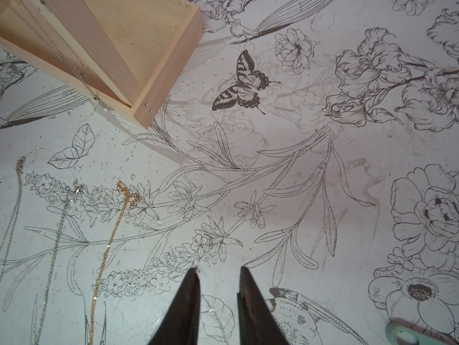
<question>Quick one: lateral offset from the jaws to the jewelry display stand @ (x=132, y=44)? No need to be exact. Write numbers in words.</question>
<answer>twelve centimetres left</answer>
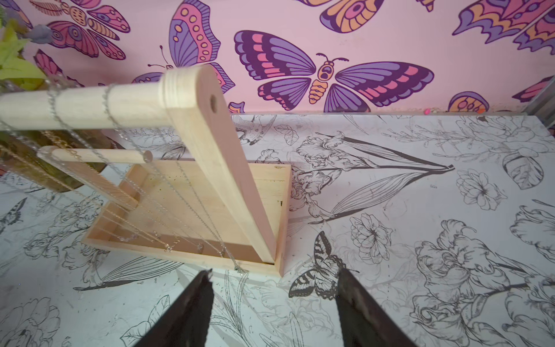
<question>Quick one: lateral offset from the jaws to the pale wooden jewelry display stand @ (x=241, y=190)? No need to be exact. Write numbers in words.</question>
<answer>two centimetres left</answer>
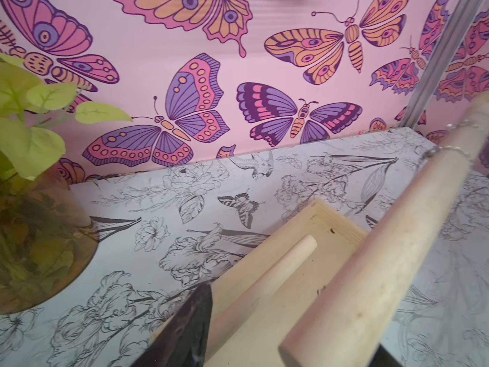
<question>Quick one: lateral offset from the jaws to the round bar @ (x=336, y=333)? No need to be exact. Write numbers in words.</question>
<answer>two centimetres right</answer>
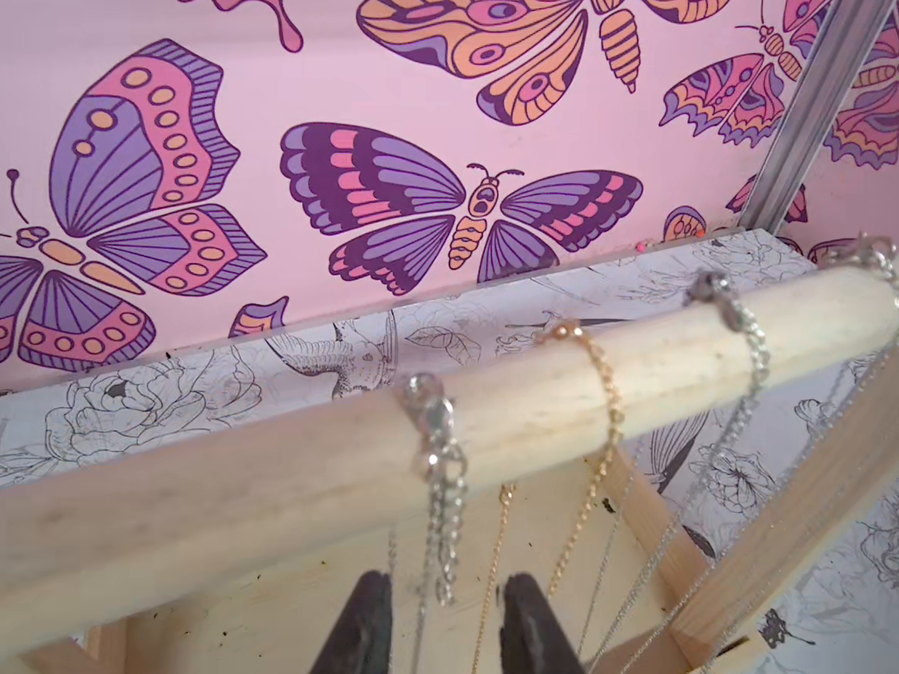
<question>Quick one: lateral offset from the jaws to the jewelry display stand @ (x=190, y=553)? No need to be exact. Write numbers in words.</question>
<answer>four centimetres left</answer>
